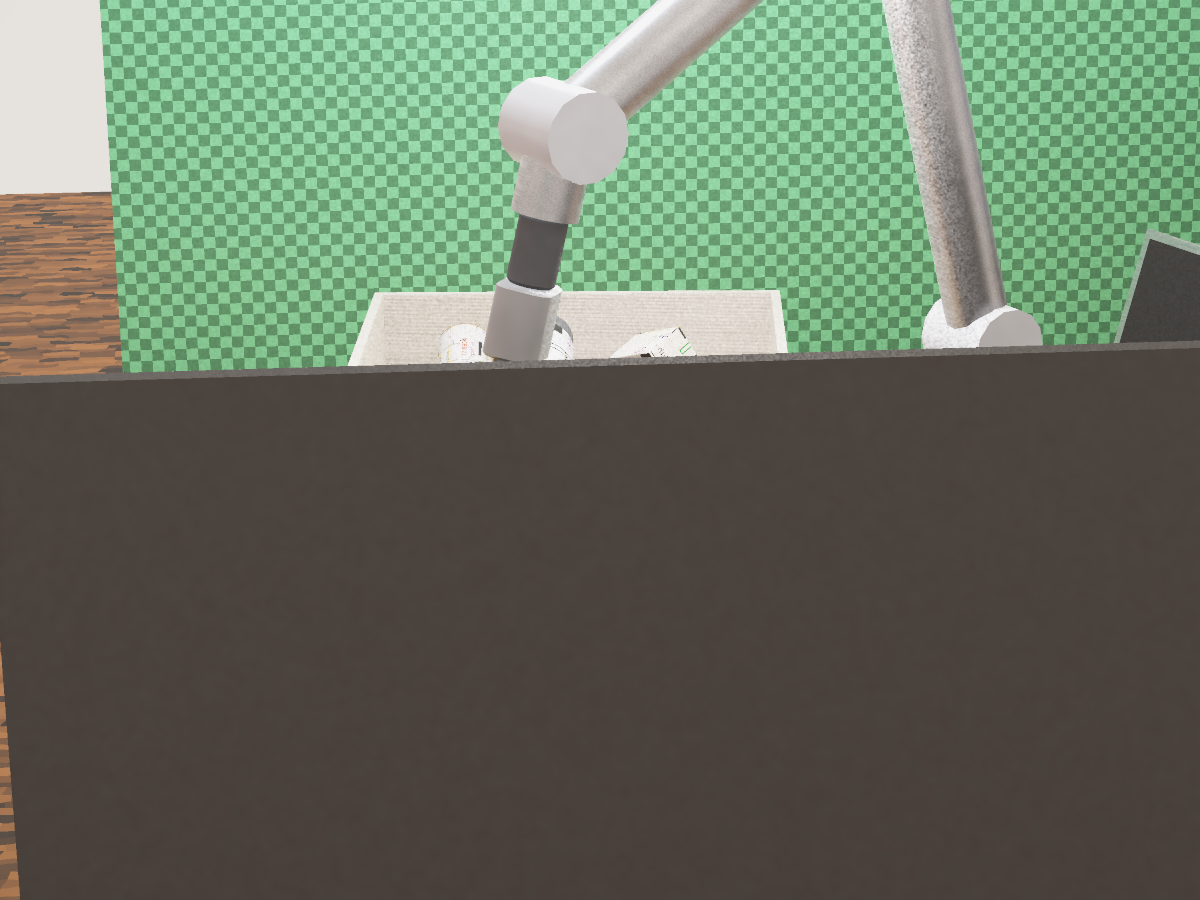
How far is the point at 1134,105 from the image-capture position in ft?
10.728

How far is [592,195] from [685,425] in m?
1.042

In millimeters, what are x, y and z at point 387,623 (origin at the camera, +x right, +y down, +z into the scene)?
(-161, 131, 2285)

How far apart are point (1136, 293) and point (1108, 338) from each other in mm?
293

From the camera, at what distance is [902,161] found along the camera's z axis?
3272mm

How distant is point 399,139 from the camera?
3.227m

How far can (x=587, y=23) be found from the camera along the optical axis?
3.203m

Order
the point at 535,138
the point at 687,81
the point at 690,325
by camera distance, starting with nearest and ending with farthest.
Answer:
the point at 535,138, the point at 690,325, the point at 687,81

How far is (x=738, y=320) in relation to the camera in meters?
2.978

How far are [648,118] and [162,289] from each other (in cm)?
55.6

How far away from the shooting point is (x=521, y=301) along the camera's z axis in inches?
94.85

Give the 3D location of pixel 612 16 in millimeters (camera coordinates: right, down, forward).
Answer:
(13, -460, 3202)

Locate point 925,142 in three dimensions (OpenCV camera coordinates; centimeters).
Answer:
(28.1, -26.5, 260.3)

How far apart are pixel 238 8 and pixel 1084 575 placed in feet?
4.178

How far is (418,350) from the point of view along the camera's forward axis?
2.995 metres

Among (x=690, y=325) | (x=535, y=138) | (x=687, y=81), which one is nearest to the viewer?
(x=535, y=138)

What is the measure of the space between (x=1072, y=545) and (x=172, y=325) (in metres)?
1.289

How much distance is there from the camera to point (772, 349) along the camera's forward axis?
9.590 feet

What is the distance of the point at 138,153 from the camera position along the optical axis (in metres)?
3.213

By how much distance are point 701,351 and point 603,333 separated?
0.324 feet

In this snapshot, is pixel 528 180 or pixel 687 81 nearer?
pixel 528 180

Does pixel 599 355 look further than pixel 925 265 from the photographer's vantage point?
No

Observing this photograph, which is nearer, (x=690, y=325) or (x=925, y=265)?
(x=690, y=325)
